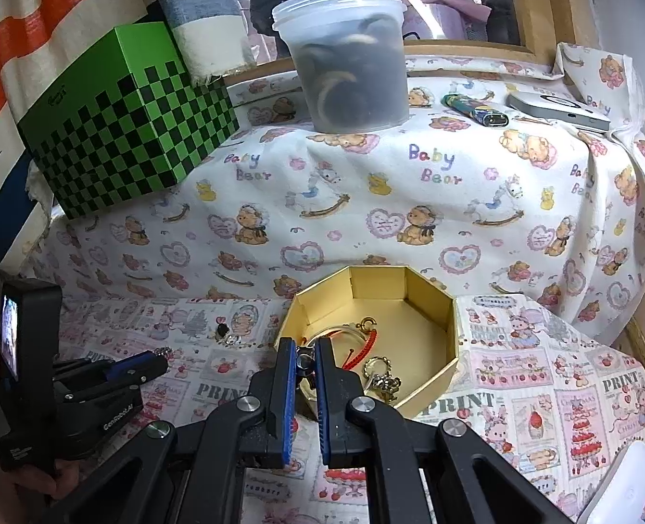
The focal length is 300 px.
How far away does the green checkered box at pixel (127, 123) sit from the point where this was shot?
The depth is 15.8 cm.
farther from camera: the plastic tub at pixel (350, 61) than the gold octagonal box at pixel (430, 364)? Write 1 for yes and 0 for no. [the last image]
0
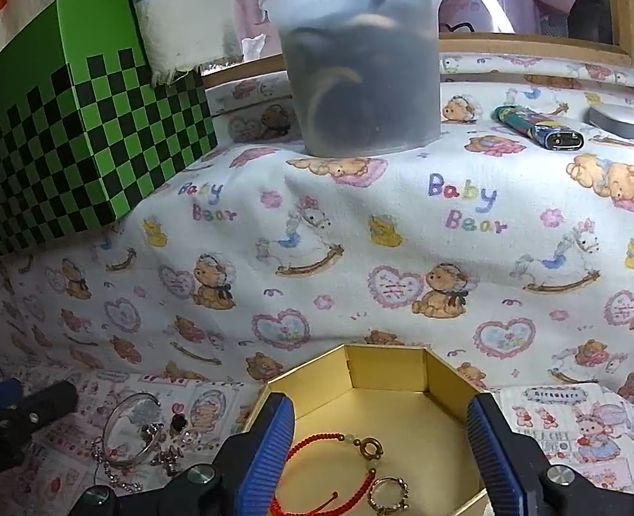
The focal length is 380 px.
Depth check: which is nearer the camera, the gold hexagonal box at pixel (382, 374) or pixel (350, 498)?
It looks like pixel (350, 498) is nearer.
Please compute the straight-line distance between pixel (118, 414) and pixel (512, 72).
38.5 cm
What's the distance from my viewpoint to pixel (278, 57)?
Around 29.4 cm.
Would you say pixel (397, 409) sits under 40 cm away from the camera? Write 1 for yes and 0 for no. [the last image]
1
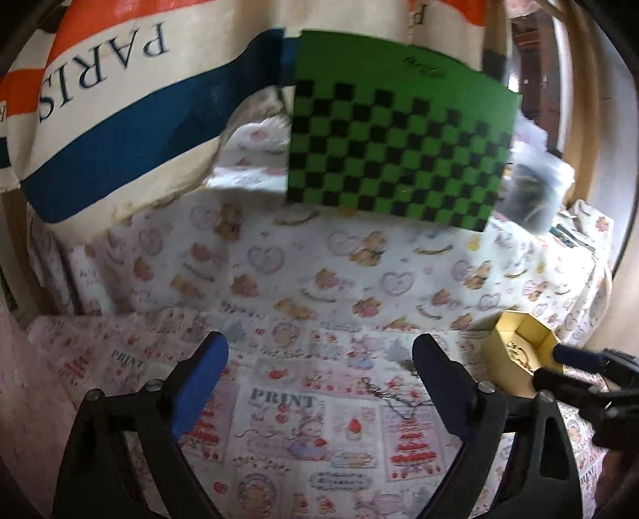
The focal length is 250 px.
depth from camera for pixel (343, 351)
I'd estimate 23.4 cm.
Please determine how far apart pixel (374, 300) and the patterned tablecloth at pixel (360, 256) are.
I get 5.9 cm.
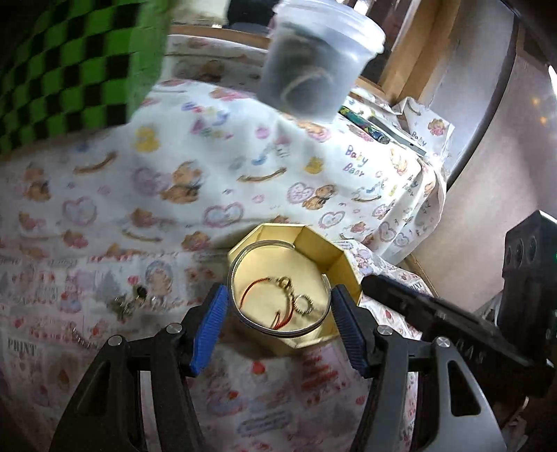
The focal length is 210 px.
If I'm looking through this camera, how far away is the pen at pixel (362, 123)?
Roughly 20.9 cm.
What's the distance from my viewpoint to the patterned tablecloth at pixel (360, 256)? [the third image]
22.3 cm from the camera.
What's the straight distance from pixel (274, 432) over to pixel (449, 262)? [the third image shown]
Best guess: 22.1 cm.
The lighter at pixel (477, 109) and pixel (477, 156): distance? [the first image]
That's roughly 4.9 cm.
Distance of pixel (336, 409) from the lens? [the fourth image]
About 13.6 cm from the camera.
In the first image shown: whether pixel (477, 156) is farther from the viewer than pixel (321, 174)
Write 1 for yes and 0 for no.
0
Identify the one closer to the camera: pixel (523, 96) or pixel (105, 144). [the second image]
Pixel (105, 144) is closer to the camera.
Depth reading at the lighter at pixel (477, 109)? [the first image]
It's 17.6 cm away.
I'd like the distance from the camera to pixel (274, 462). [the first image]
It's roughly 6.4 cm from the lens.
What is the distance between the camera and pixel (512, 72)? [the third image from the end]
About 21.7 cm.
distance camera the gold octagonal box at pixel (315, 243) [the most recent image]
Estimated at 23.0 cm.
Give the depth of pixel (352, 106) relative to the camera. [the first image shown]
About 18.0 cm.
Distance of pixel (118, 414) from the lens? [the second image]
Roughly 25.2 cm.
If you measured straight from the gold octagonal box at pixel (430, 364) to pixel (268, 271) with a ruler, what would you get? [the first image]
Roughly 15.9 cm.
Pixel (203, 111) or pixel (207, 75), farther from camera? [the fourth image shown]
Pixel (207, 75) lies farther out.
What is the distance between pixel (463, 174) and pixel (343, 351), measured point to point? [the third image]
The distance is about 19.4 cm.
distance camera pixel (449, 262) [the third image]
Close to 22.2 cm.
